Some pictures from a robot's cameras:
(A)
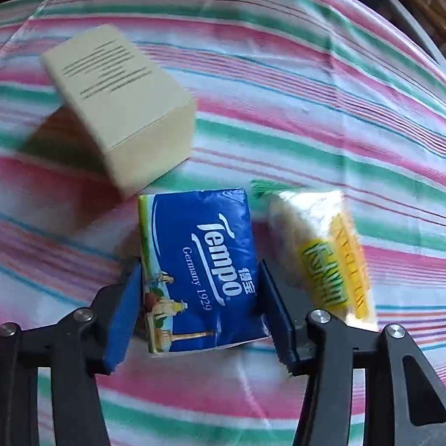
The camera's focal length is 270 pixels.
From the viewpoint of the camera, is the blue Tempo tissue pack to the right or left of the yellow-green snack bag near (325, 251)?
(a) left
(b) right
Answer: a
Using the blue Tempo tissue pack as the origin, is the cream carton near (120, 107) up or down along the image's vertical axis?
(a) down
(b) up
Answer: b
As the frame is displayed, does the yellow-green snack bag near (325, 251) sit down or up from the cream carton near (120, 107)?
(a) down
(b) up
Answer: a
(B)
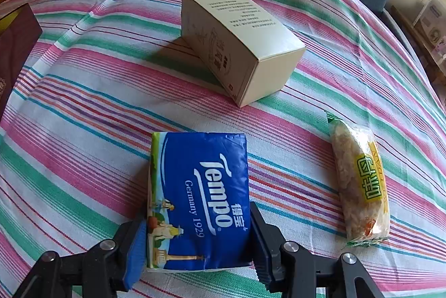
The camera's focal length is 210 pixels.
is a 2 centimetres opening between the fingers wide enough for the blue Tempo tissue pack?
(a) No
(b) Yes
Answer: a
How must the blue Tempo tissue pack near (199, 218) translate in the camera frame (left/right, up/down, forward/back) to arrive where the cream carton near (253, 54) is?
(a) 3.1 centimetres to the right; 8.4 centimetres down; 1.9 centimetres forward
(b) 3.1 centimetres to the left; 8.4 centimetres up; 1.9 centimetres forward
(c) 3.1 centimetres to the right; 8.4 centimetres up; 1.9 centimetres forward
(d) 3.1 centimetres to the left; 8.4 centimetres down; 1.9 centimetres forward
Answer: c
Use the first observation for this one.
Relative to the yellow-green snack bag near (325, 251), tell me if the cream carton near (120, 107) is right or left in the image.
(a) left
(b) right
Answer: a
